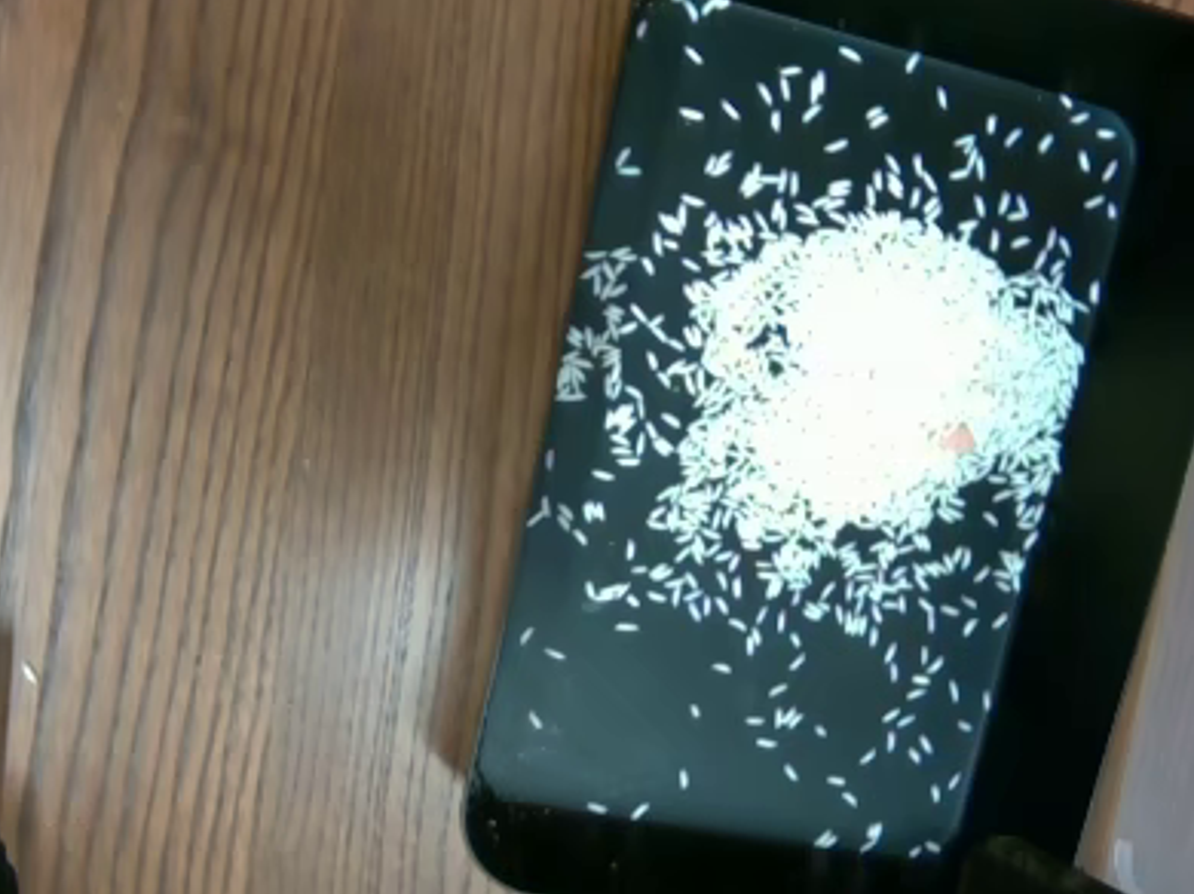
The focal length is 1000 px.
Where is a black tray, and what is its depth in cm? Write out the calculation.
Position in the image: (806, 828)
Opposite edges: (561, 385), (1172, 516)
Size in pixels = √((1172 − 561)² + (516 − 385)²) = 625 px
Physical size ≈ 18.3 cm
Distance from the camera = focal length × physical size / size in pixels = 1000 × 18.3 / 625 = 29.3 cm
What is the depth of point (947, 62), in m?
0.296
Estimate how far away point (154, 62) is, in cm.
27.1
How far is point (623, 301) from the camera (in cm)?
29.3
